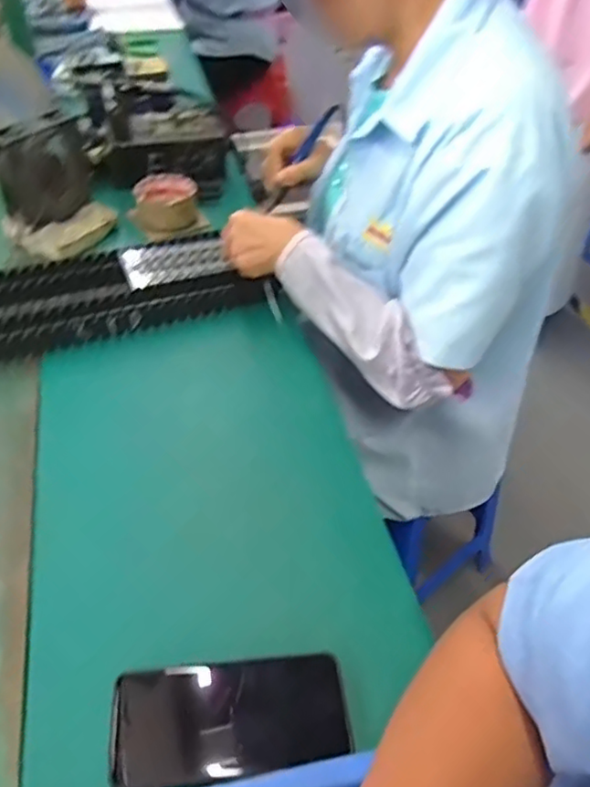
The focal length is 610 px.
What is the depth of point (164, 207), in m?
0.87
